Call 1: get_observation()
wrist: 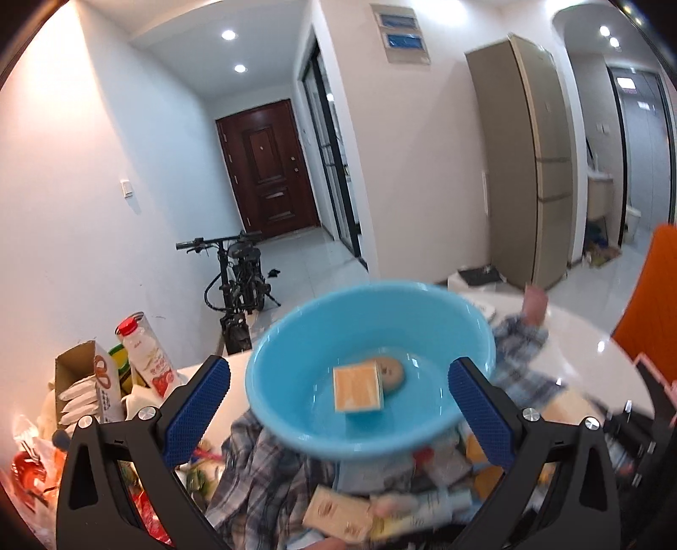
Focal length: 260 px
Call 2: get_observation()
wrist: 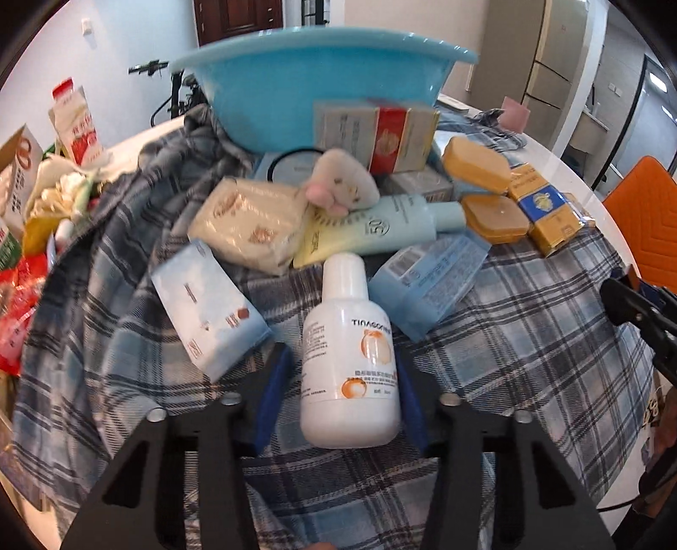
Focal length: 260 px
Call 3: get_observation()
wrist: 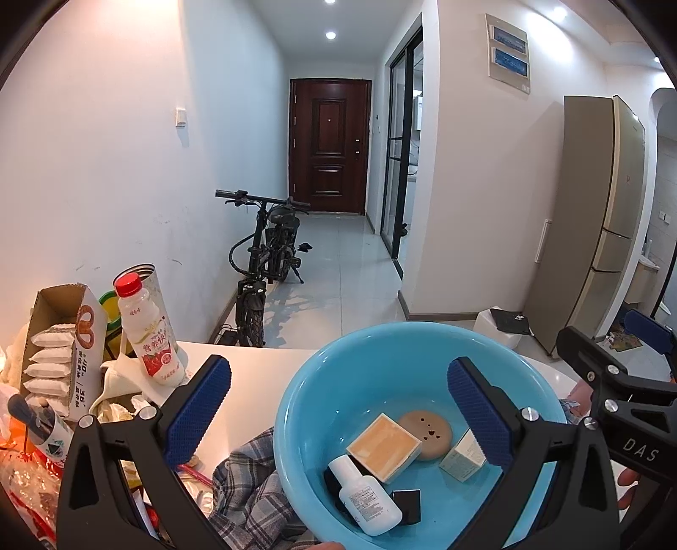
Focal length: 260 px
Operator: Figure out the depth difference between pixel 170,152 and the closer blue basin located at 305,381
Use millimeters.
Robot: ~612 millimetres.
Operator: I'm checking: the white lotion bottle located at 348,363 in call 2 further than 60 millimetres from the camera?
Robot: Yes.
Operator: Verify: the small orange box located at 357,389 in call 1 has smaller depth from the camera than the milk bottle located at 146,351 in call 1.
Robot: Yes.
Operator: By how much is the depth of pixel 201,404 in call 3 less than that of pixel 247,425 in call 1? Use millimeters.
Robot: 235 millimetres.
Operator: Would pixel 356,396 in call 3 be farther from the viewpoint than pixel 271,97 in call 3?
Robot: No.
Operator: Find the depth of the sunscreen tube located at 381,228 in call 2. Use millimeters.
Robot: ~149 millimetres.
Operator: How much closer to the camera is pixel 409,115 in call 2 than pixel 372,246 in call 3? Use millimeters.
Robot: 2734 millimetres.
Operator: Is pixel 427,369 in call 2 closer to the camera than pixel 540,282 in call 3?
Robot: Yes.
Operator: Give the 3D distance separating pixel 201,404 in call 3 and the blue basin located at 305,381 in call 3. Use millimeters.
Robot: ~173 millimetres.
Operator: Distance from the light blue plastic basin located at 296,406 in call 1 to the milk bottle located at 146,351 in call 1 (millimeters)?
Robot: ~281 millimetres.
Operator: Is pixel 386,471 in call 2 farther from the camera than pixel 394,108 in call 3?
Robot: No.
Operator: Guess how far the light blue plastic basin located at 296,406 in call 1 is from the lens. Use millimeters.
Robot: ~330 millimetres.
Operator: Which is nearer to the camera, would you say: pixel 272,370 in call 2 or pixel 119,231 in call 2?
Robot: Pixel 272,370 in call 2.
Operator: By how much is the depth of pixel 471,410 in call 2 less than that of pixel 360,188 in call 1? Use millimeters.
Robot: 1481 millimetres.
